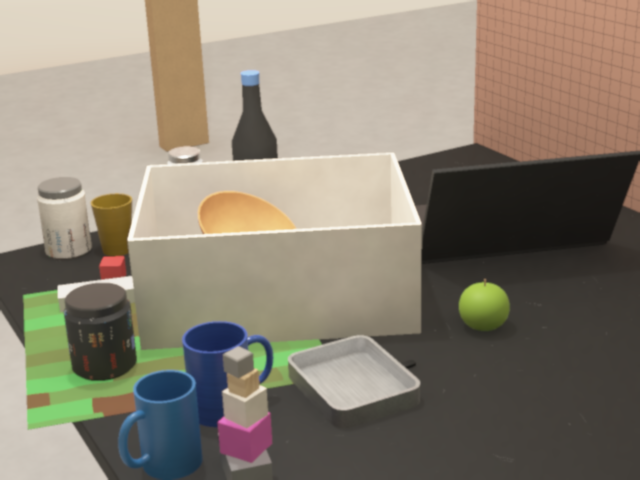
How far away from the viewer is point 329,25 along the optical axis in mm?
6588

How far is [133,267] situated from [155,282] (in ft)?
0.121

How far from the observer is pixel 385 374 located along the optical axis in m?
1.397

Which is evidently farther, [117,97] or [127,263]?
[117,97]

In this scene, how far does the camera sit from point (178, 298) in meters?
1.457

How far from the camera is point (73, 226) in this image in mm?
1756

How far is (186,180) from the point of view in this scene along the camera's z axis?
1700 mm

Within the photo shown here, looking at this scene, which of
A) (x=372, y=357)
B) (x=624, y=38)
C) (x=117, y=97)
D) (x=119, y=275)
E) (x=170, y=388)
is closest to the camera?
(x=170, y=388)

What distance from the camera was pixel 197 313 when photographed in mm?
1468

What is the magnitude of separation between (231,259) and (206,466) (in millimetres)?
318

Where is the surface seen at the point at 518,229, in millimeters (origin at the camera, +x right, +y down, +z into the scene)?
(321, -17, 1692)

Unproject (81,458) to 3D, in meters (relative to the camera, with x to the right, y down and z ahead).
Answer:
(-0.555, 0.509, 2.439)

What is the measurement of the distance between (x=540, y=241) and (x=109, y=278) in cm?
70.5

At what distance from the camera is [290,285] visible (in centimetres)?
146.0

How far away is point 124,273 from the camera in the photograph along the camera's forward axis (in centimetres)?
170.1

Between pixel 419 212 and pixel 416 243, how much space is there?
44.6 centimetres
